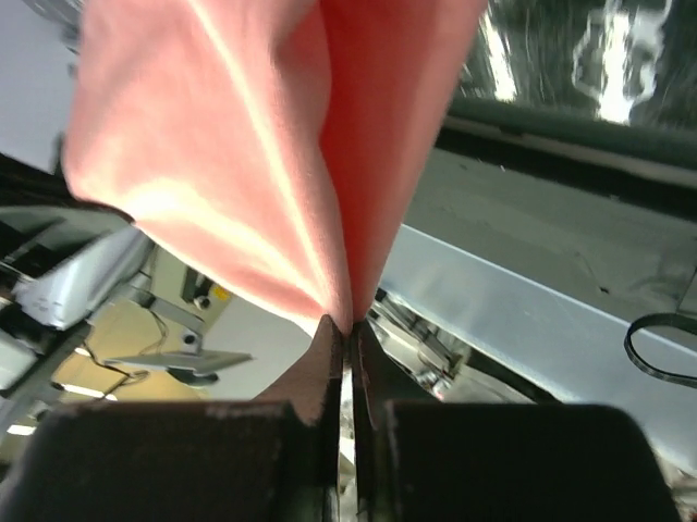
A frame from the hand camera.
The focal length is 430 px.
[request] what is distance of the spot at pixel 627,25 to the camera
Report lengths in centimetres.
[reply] Roughly 10.9 centimeters from the viewpoint.
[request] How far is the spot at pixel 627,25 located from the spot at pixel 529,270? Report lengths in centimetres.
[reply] Roughly 18.9 centimeters in a straight line.
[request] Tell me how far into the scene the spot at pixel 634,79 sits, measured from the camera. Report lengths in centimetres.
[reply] Somewhere near 12.1 centimeters.
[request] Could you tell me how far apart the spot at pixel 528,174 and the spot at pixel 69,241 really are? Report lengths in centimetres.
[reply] My estimate is 27.0 centimeters.
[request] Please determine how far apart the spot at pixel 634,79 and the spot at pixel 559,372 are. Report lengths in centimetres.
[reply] It's about 43.4 centimeters.
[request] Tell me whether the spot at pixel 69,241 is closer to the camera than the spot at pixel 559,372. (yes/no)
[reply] Yes.
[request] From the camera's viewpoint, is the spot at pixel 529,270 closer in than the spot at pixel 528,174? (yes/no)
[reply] No.
